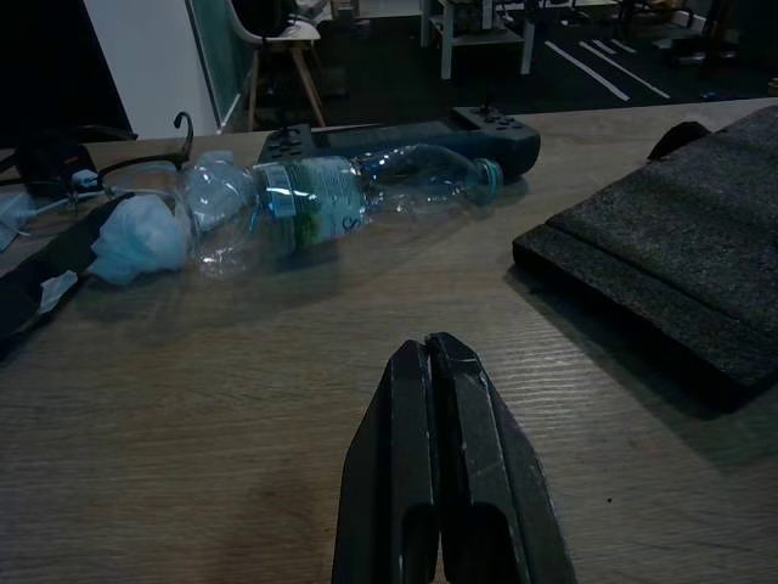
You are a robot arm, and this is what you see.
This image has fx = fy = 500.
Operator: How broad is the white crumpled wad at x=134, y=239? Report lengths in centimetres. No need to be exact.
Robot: 6 cm
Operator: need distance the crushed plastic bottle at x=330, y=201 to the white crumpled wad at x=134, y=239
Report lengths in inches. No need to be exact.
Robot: 4 in
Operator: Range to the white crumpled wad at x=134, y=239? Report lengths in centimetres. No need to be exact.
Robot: 28 cm
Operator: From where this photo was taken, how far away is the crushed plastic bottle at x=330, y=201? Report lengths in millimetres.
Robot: 280 mm
